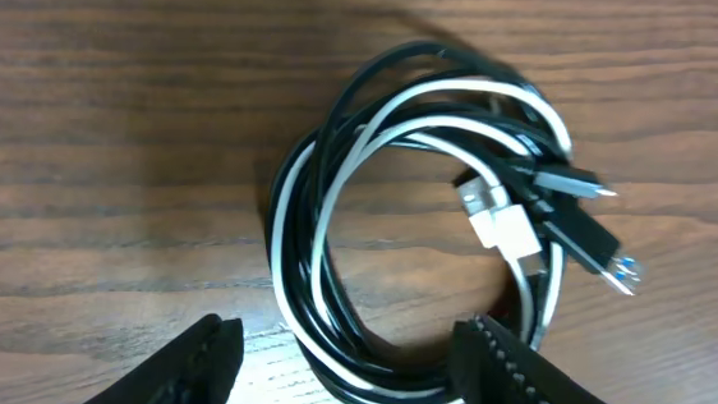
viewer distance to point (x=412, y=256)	160 millimetres
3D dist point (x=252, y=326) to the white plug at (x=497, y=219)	93 millimetres
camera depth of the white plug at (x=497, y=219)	146 millimetres
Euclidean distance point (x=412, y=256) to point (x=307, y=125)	63 millimetres
